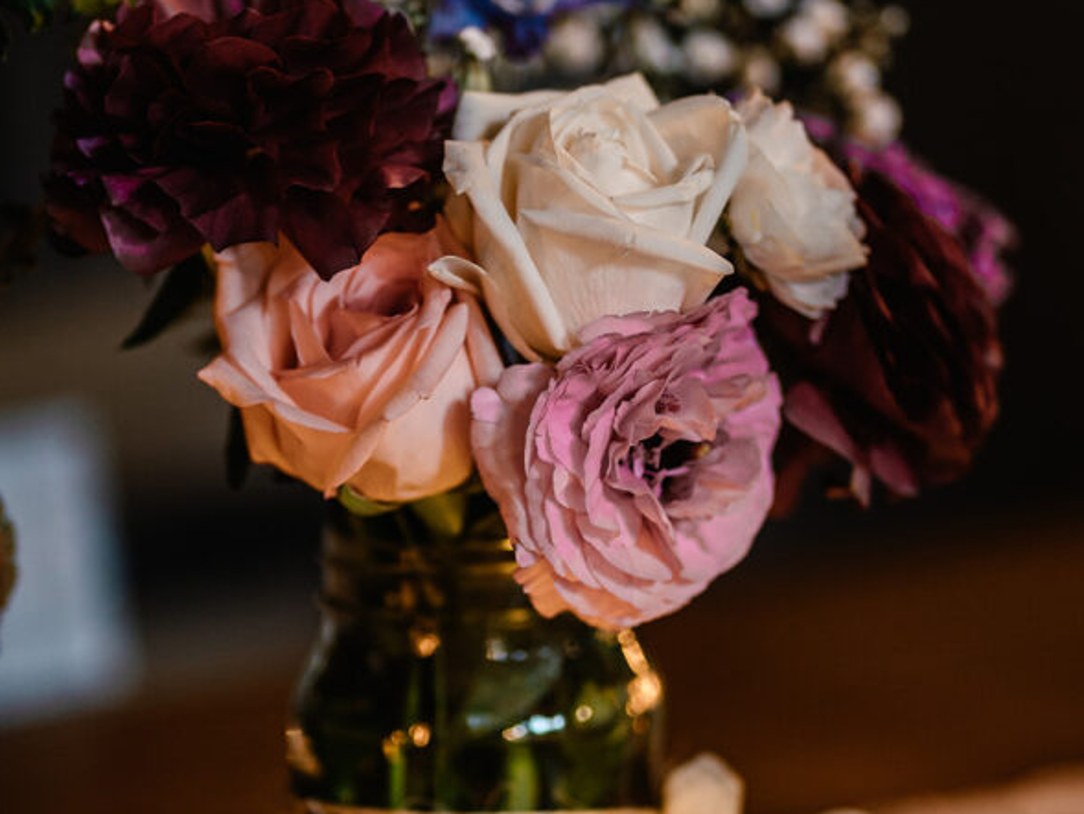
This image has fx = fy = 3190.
- The pink rose located at column 634, row 461 width?
- The physical width of the pink rose located at column 634, row 461 comes out to 8 cm.
- distance the glass jar located at column 486, row 757 and the burgundy dahlia located at column 245, row 120
- The actual distance between the glass jar located at column 486, row 757 and the burgundy dahlia located at column 245, row 120 is close to 16 cm.
- How far does the camera sit from the pink rose located at column 634, row 461?
- From the viewpoint of this photo, the pink rose located at column 634, row 461 is 65 cm away.
